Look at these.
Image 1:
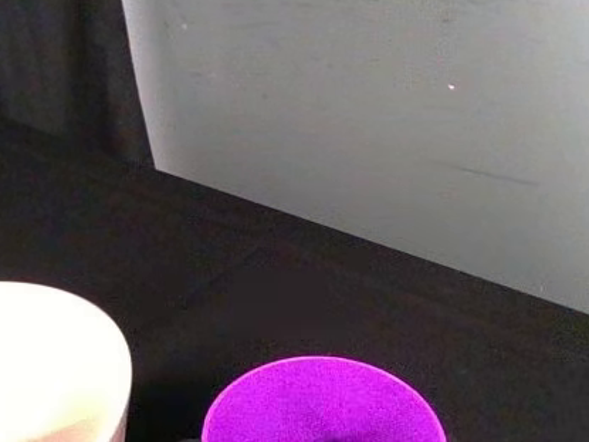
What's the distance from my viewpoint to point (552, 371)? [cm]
approximately 29.1 cm
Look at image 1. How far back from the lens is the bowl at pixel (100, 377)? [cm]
approximately 20.1 cm
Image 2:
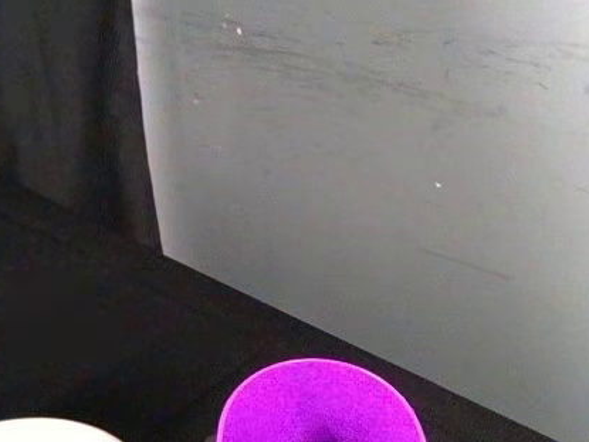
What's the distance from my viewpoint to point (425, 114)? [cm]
approximately 67.1 cm
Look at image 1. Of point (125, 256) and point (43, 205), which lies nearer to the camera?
point (125, 256)
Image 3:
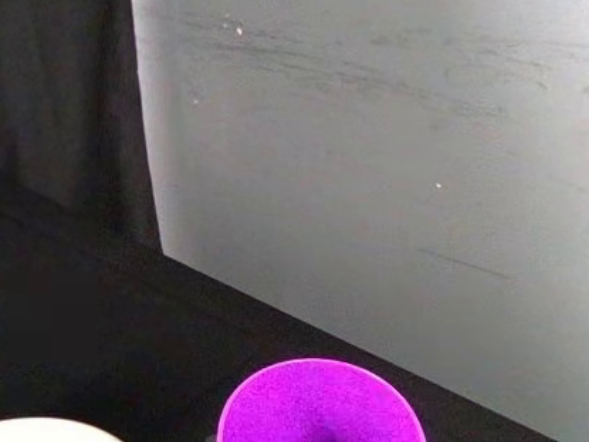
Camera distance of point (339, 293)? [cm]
approximately 83.1 cm
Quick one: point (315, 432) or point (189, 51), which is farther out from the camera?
point (189, 51)
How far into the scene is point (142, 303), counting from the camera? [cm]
approximately 48.9 cm
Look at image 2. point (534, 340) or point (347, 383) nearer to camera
point (347, 383)
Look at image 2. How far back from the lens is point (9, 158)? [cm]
approximately 84.4 cm
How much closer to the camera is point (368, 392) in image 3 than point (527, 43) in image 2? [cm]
42.9 cm
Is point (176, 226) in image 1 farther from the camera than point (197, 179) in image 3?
nope
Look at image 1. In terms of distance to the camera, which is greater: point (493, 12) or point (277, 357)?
point (493, 12)
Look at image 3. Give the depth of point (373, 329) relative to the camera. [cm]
approximately 81.7 cm
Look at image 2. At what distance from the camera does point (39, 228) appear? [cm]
approximately 60.4 cm
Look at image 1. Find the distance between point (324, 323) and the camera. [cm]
approximately 32.4 cm
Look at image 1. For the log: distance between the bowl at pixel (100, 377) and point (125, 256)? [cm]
approximately 19.5 cm
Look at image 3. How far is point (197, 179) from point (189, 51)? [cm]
approximately 20.3 cm
